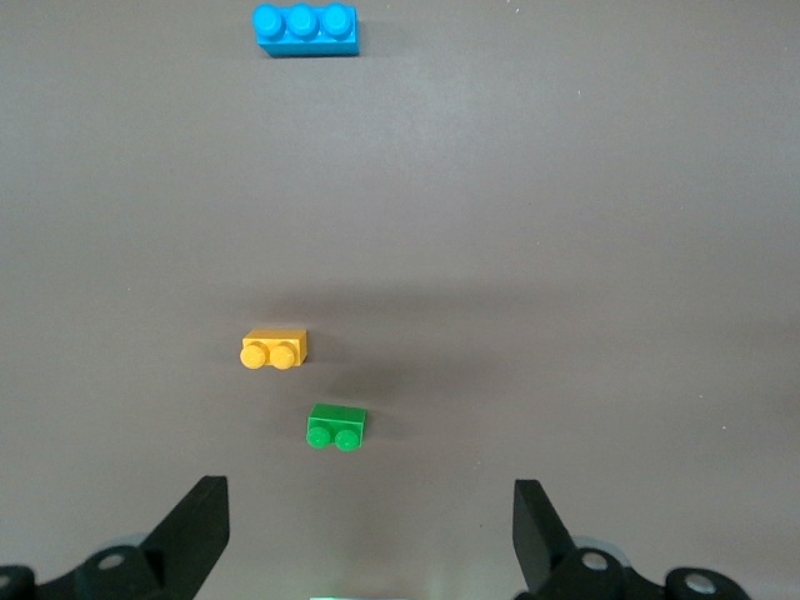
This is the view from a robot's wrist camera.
Question: Where does the yellow block sit, left or right, with respect to the gripper? Answer in a sentence.
Answer: From the hand's current position, the yellow block is to the left.

Question: how far forward along the gripper's axis is the yellow block relative to the finger tips
Answer in a sentence.
Answer: For the fingertips to be even with the yellow block, the arm must advance 0.349 m.

